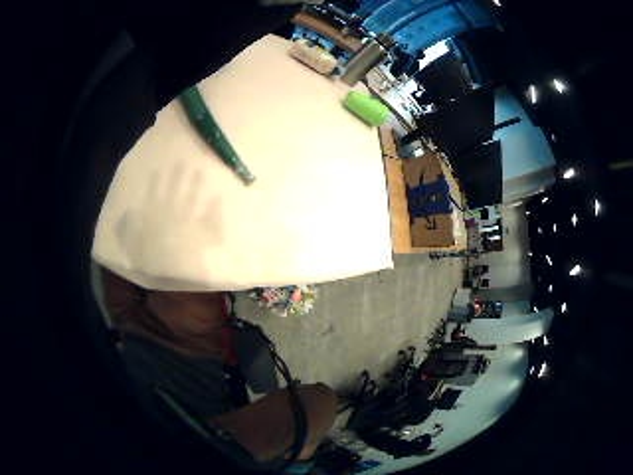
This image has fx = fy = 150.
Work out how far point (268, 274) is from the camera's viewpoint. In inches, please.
9.1
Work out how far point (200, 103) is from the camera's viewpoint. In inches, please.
6.7
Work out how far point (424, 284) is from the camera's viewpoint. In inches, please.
74.7
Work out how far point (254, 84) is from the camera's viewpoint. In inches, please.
10.6
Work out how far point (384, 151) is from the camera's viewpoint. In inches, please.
22.6
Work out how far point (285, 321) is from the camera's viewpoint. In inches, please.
39.2
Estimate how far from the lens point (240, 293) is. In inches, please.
34.5
